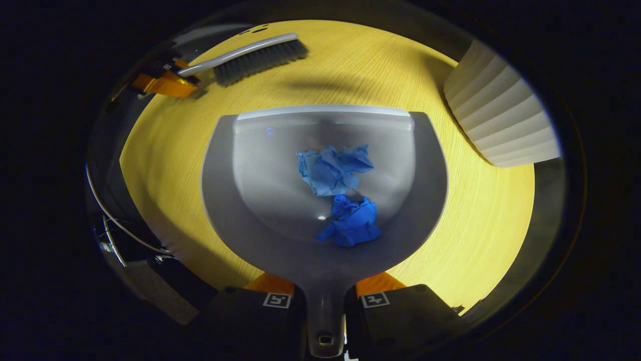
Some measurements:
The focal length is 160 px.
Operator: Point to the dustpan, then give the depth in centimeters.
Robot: (240, 165), 14.7 centimetres
